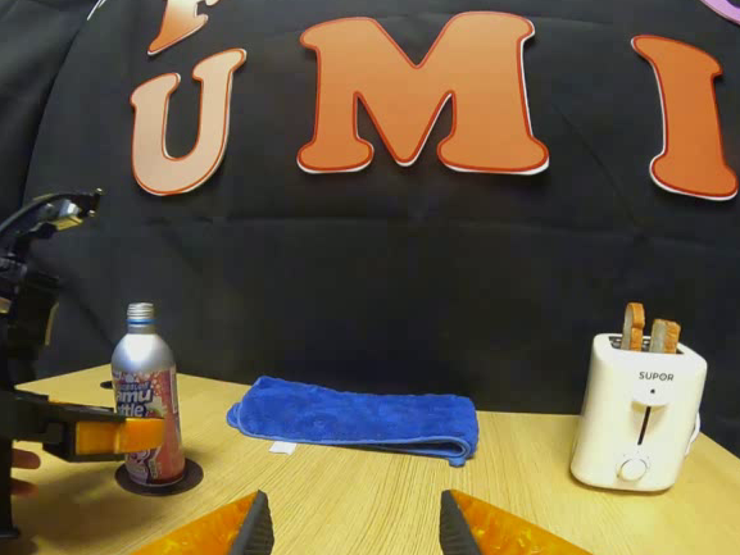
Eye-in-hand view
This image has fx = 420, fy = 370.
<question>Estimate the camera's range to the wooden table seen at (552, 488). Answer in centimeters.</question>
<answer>34.0 cm</answer>
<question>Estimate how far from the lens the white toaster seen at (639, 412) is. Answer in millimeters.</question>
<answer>304 mm</answer>
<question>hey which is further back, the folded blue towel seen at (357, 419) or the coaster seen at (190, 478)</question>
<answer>the folded blue towel</answer>
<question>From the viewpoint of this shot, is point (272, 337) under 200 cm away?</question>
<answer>yes</answer>
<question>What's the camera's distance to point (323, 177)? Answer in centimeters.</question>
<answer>59.8 cm</answer>
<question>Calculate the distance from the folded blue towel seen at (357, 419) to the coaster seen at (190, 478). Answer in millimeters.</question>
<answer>236 mm</answer>
